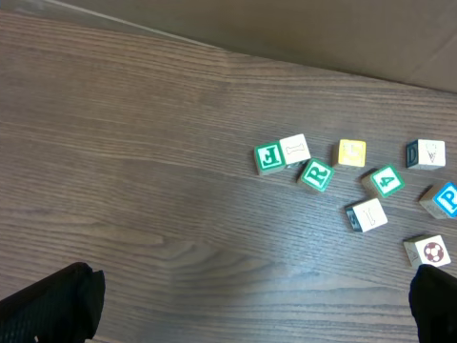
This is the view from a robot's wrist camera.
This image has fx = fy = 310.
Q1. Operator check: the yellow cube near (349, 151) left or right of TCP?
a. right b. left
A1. a

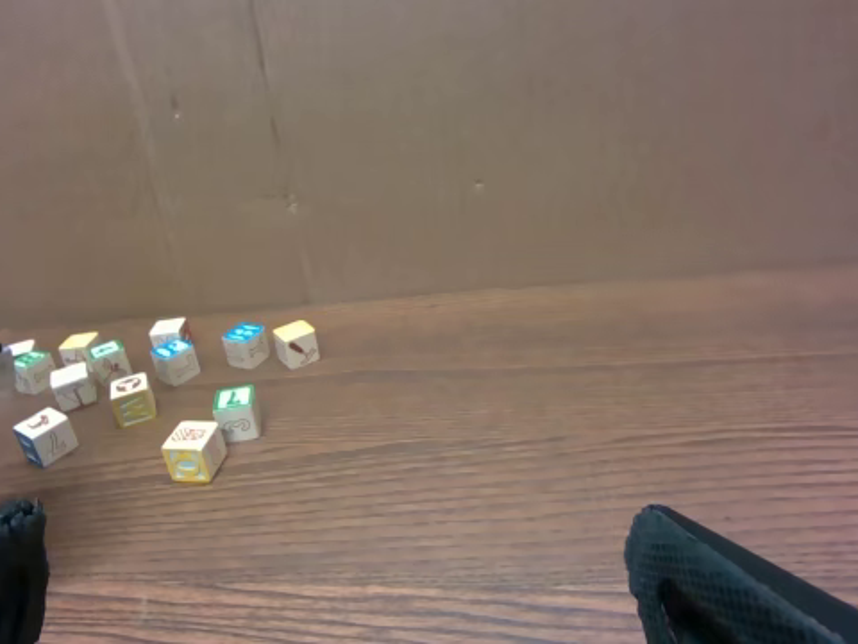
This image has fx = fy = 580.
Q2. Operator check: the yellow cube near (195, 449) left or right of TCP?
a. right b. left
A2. b

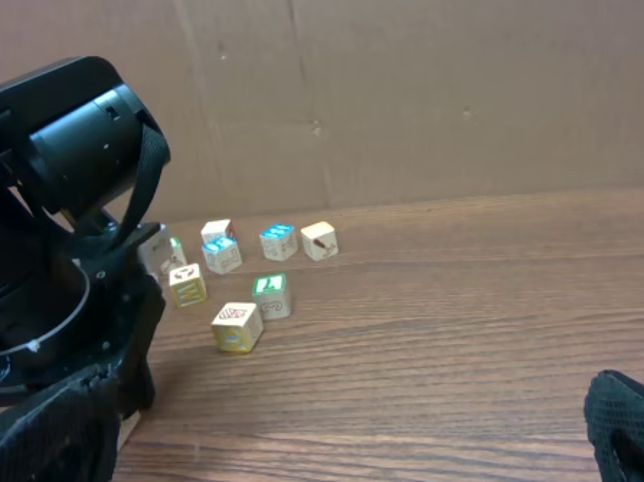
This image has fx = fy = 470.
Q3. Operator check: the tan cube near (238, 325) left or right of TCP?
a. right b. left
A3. b

